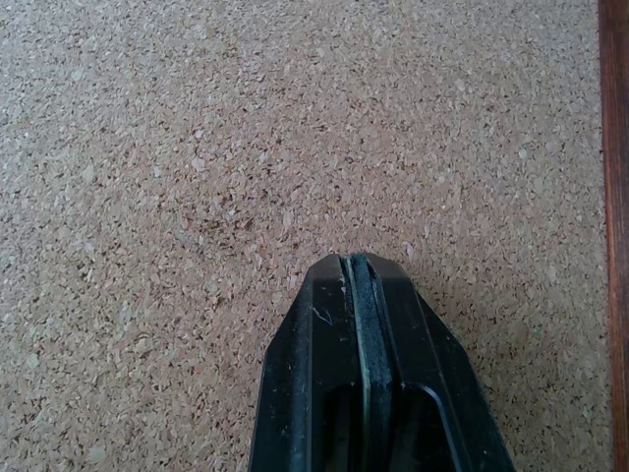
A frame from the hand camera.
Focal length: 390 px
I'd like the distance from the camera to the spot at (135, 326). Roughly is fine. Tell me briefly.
Roughly 10 cm from the viewpoint.
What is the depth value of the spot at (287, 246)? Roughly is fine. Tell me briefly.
Estimated at 11 cm.
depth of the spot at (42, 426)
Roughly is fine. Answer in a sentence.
The spot at (42, 426) sits about 9 cm away.
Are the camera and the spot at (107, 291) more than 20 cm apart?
no
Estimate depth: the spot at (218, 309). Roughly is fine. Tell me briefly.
10 cm from the camera.
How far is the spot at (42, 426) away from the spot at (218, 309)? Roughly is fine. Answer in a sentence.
My estimate is 5 cm.
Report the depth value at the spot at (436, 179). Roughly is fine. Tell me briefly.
Maybe 12 cm.
